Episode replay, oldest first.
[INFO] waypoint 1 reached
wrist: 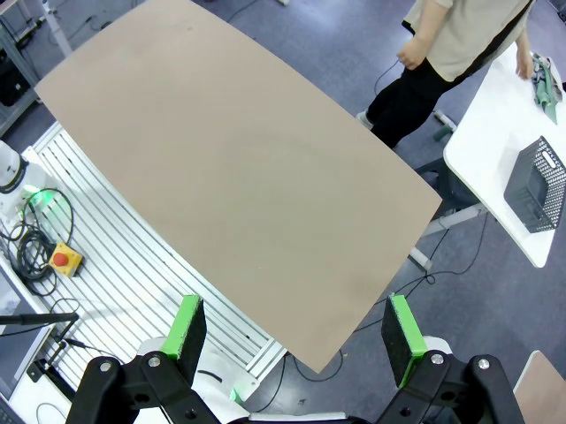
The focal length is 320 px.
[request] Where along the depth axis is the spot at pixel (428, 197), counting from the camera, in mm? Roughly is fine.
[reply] Its depth is about 861 mm.
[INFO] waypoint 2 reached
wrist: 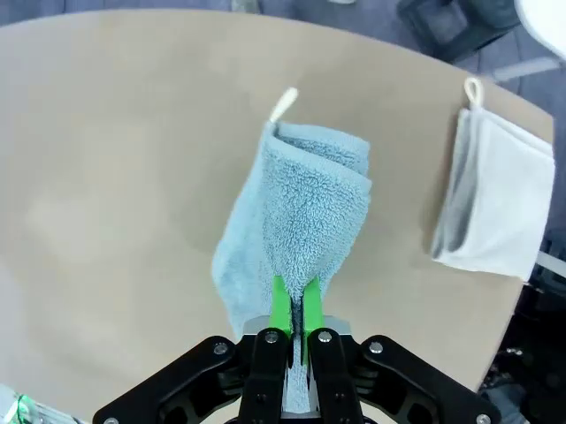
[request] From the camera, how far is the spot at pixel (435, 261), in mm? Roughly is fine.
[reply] The camera is 347 mm from the spot at pixel (435, 261).
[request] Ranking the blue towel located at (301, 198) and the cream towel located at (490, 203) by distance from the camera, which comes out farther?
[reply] The cream towel is more distant.
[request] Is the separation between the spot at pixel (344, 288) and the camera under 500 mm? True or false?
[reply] true
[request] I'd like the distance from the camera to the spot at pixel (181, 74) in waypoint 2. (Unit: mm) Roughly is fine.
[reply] Its depth is about 299 mm.
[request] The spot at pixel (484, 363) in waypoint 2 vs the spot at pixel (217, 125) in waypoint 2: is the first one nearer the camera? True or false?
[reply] false
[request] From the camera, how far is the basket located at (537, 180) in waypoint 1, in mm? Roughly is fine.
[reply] It's roughly 986 mm from the lens.
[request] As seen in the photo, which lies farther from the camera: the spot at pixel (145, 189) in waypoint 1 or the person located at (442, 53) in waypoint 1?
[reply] the person located at (442, 53) in waypoint 1
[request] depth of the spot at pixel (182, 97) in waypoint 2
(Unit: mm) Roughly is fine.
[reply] It's 303 mm away.
